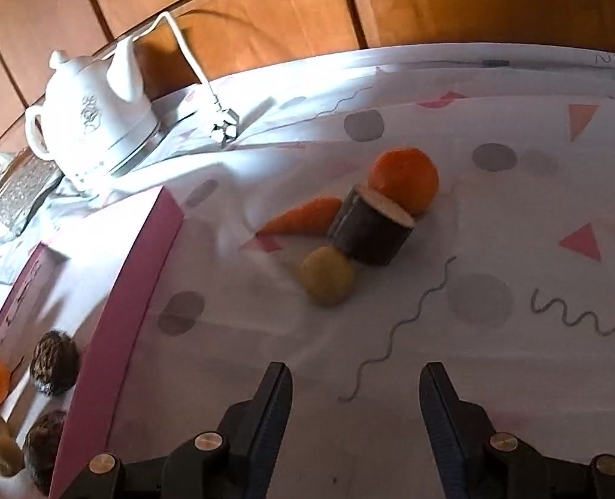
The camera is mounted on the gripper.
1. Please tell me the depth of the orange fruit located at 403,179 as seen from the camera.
0.186 m
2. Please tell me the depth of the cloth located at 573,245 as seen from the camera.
0.151 m
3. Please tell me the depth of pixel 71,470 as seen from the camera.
0.120 m
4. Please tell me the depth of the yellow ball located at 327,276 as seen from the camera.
0.169 m
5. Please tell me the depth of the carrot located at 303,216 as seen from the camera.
0.208 m
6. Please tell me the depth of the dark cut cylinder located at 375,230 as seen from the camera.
0.163 m
